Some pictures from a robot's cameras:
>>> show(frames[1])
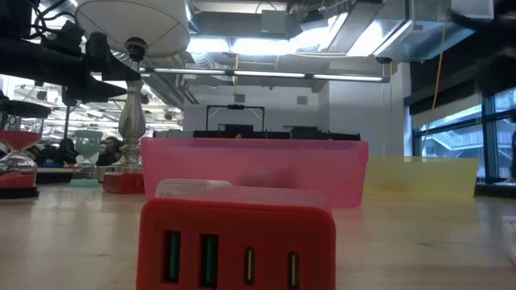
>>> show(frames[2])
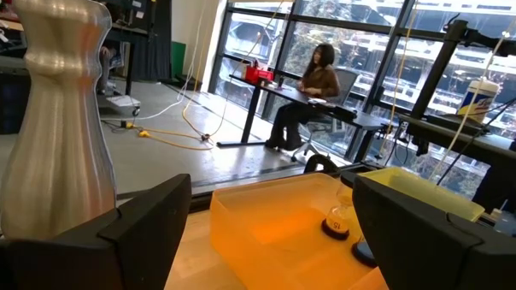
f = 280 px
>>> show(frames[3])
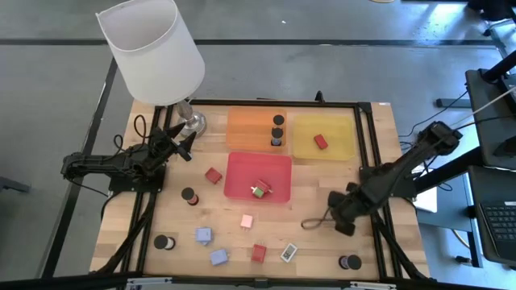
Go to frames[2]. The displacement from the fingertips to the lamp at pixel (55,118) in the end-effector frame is 4 inches left, 1 inch up and 1 inch forward.
